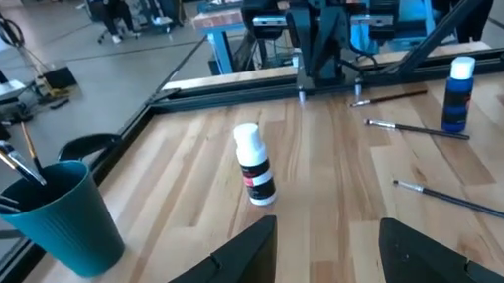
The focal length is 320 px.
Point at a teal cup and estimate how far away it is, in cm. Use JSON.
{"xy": [67, 224], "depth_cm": 29.6}
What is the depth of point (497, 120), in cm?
46.9
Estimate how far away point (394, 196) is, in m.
0.379
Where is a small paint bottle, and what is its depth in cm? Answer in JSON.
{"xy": [460, 80], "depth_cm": 42.1}
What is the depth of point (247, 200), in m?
0.410
